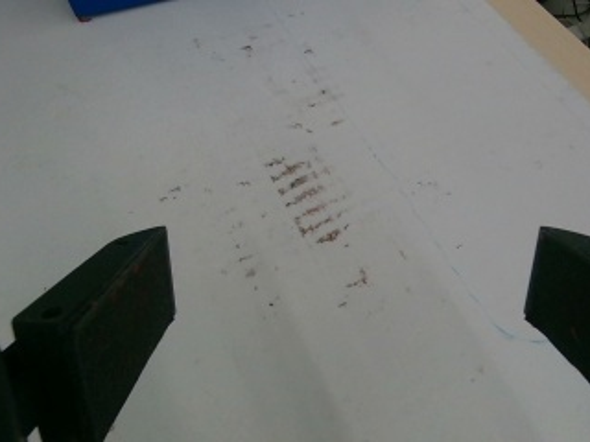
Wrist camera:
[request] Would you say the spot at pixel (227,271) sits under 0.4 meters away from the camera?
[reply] Yes.
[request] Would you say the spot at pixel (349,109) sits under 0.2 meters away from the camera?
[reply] No.
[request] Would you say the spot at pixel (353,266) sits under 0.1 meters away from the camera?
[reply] No.
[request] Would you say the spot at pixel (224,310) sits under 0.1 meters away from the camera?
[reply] No.
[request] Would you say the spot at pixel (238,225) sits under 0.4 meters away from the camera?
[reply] Yes.
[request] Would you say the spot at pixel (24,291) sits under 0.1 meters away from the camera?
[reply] No.
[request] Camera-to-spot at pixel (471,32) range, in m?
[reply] Around 0.362 meters.
